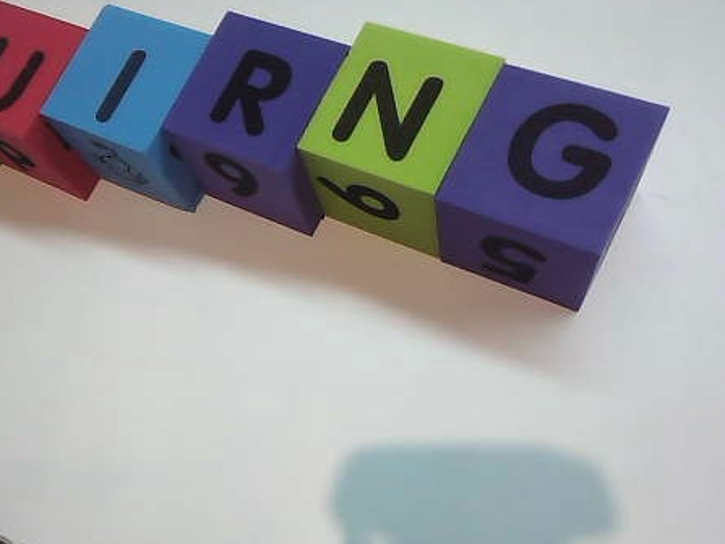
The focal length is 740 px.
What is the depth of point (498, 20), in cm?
29.2
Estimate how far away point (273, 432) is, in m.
0.27
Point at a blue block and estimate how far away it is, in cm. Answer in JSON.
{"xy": [109, 104], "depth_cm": 26.8}
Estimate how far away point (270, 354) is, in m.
0.28
